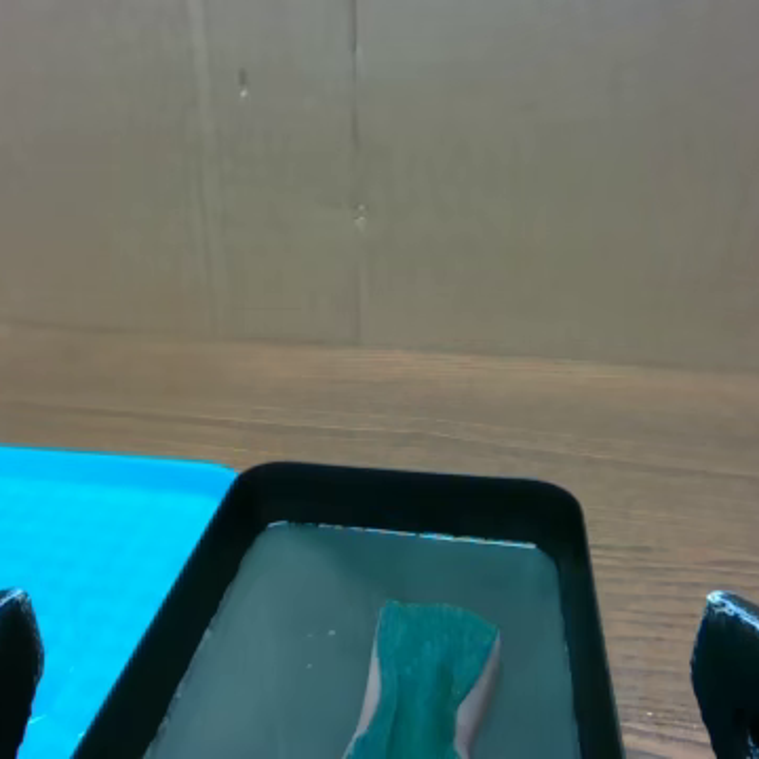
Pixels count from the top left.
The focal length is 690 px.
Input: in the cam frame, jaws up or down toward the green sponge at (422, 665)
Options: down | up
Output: down
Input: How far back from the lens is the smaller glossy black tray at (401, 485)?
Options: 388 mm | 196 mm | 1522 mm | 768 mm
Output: 388 mm
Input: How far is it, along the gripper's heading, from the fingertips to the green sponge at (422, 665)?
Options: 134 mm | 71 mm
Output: 134 mm
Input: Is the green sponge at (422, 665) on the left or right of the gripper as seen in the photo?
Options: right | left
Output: right
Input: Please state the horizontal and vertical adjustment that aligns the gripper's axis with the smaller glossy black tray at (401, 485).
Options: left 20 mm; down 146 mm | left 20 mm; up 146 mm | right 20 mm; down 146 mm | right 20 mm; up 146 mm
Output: right 20 mm; down 146 mm
